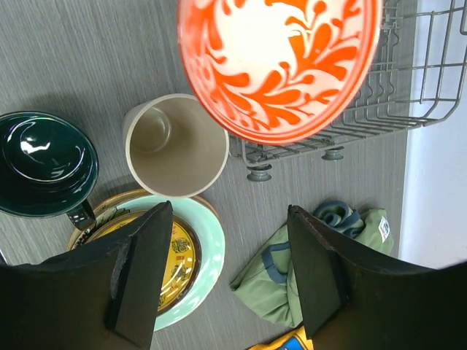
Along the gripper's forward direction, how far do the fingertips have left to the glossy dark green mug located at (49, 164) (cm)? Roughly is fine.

11

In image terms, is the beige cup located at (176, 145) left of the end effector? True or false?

True.

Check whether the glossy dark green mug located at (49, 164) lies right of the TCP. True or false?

False.

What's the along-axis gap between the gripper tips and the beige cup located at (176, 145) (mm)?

163

